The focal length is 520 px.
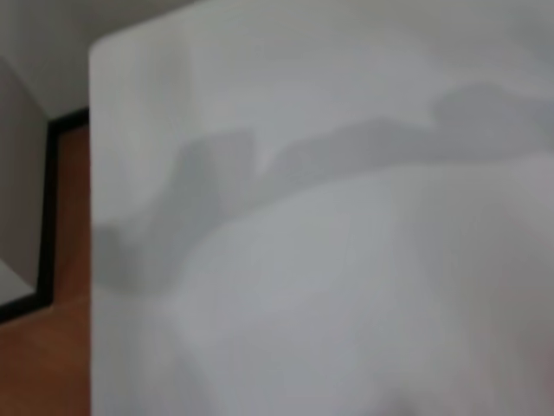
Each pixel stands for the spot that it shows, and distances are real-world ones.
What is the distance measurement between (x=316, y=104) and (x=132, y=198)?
0.188 m

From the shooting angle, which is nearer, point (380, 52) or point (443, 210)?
point (443, 210)

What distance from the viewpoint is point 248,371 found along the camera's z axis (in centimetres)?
33.2

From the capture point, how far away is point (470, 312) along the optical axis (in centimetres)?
32.1

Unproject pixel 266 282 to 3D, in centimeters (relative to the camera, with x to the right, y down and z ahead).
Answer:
(-1.2, 5.2, 37.2)

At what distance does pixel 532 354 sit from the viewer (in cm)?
29.6

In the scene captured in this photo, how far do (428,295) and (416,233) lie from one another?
1.97 inches

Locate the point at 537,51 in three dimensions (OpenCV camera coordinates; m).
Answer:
(0.222, -0.138, 0.462)

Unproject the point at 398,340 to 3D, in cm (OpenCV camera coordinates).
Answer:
(7.0, 8.0, 32.0)

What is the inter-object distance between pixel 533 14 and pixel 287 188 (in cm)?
29.5

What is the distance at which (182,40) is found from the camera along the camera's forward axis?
2.078 ft

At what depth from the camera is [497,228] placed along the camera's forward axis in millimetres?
354

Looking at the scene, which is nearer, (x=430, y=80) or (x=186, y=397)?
(x=186, y=397)

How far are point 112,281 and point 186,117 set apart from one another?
19.2 centimetres

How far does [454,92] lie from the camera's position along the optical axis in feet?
1.492

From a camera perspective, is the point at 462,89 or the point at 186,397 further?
the point at 462,89

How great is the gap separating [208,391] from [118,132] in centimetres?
31.0

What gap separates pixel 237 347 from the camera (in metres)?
0.345

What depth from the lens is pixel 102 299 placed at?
1.313ft

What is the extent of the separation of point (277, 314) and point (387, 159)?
0.516ft

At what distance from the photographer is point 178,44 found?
627 millimetres
